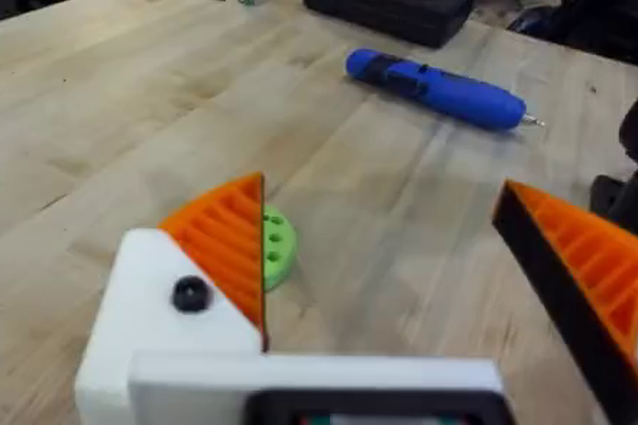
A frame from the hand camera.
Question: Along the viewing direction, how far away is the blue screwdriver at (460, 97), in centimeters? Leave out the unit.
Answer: 57.7

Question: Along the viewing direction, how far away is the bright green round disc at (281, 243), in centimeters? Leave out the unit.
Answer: 37.5

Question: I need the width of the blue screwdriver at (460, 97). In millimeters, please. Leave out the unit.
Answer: 41

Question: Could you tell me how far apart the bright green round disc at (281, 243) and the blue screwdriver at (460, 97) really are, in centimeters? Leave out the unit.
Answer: 31.8

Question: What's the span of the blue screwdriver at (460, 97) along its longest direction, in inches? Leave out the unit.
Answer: 9.5

